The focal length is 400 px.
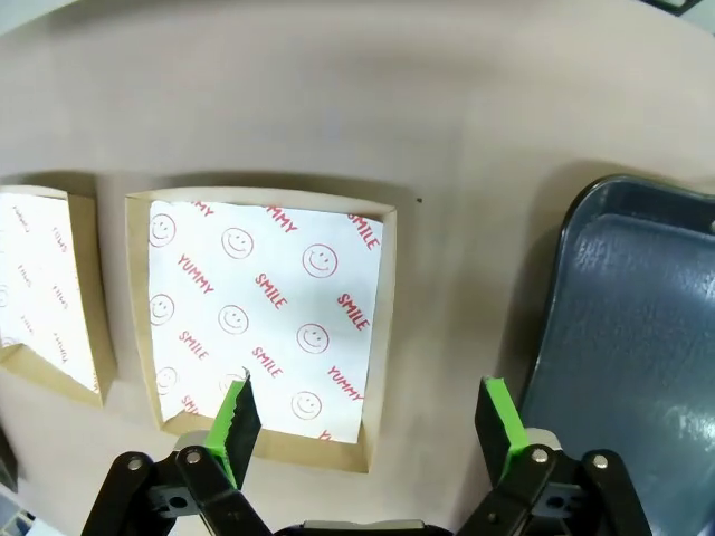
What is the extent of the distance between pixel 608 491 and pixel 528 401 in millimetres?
138

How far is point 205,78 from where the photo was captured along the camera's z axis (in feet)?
0.59

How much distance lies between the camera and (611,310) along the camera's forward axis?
0.603ft

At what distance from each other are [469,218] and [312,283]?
0.08m

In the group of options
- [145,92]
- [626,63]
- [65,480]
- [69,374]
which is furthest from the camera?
[65,480]

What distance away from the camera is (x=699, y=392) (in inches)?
7.45

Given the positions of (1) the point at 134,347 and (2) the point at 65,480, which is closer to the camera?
(1) the point at 134,347

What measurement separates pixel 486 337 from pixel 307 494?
0.543 feet

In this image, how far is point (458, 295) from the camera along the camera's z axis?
0.20m

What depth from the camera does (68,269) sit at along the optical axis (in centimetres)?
22.3

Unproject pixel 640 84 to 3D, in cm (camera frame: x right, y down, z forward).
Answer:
(14.1, -9.7, 15.1)

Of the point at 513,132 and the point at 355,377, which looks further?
the point at 355,377

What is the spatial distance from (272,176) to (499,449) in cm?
15.5

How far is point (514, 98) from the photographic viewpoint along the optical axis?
165 millimetres

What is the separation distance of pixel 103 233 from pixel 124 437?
16.4cm

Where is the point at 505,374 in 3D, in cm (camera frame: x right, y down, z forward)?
(8.0, 5.2, 20.7)

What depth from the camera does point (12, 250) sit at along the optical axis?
22.8cm

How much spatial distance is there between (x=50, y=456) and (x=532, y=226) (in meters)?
0.47

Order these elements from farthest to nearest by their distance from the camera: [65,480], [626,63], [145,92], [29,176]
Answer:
[65,480], [29,176], [145,92], [626,63]

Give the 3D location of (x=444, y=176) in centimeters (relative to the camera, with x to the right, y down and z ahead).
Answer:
(3.9, -4.7, 18.1)

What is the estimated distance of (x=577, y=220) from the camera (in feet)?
0.51

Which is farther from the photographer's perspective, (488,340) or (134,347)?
(134,347)

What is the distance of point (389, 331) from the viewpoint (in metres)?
0.20
